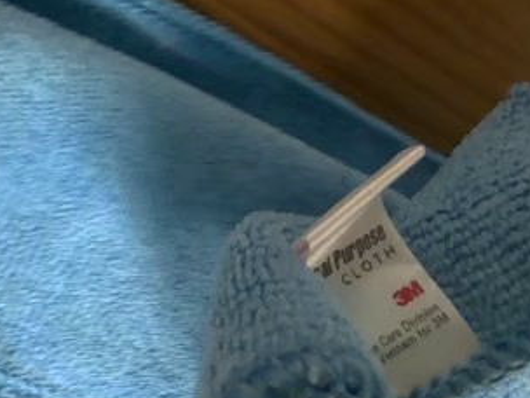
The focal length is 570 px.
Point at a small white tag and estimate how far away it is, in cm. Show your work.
Pixel: (414, 330)
Endpoints: (344, 231), (443, 372)
Span in pixels = sqrt((443 - 344)^2 + (372 - 231)^2) = 172 px
Physical span: about 3.1 cm
Depth = focal length * physical span / span in pixels = 570 * 3.1 / 172 = 10.3 cm
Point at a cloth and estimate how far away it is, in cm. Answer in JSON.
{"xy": [93, 164], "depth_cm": 11.9}
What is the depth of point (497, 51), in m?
0.14
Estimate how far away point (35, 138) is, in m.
0.11
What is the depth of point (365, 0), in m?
0.13
